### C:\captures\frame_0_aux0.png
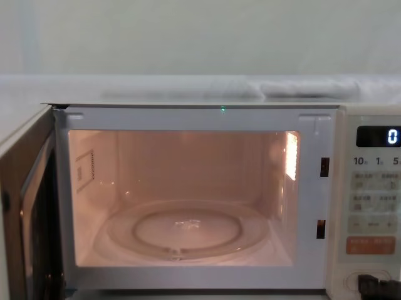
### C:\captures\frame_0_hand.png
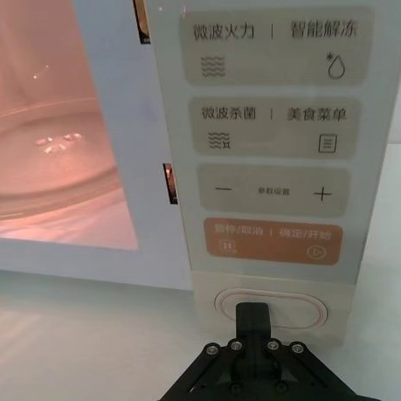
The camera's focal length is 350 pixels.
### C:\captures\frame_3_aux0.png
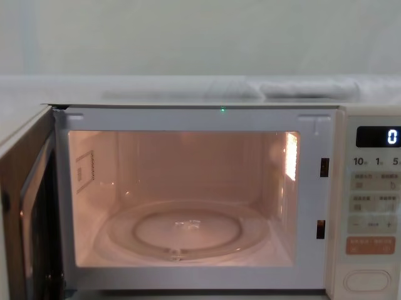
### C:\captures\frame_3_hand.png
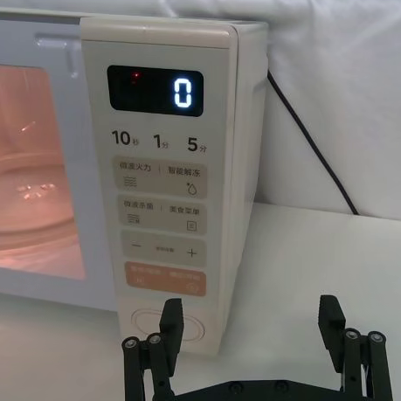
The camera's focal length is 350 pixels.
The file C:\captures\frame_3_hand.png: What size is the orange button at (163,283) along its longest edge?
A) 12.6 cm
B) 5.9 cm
B)
